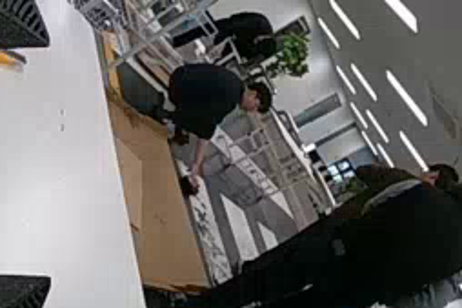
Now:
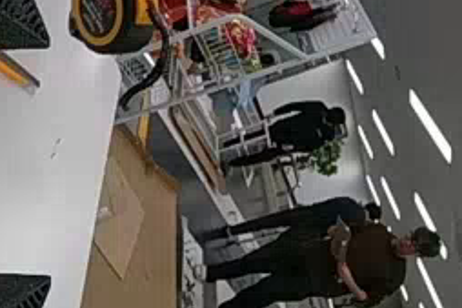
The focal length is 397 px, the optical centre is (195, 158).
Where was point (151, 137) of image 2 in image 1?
[124, 85]
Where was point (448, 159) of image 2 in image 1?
[414, 29]
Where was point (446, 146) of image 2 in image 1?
[411, 17]
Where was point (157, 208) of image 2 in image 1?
[151, 153]
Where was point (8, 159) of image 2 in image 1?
[24, 146]
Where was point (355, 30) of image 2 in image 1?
out of view
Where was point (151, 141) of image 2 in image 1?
[125, 89]
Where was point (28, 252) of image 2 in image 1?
[76, 229]
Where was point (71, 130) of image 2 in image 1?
[68, 99]
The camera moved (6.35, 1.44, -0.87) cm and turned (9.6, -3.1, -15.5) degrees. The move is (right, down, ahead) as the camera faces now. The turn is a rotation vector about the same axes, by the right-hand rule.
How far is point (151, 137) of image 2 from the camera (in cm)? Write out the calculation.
In image 1: (124, 85)
Lens distortion: small
With the camera's turn undone = (124, 85) rotated by (-9.6, 3.1, 15.5) degrees = (160, 139)
Disparity in x = 160 − 151 = 9 px, too small to triangulate
Depth ≈ 320.0 cm
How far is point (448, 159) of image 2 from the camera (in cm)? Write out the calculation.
In image 1: (414, 29)
Lens distortion: small
With the camera's turn undone = (414, 29) rotated by (-9.6, 3.1, 15.5) degrees = (454, 161)
Disparity in x = 454 − 448 = 6 px, too small to triangulate
Depth ≈ 482.9 cm
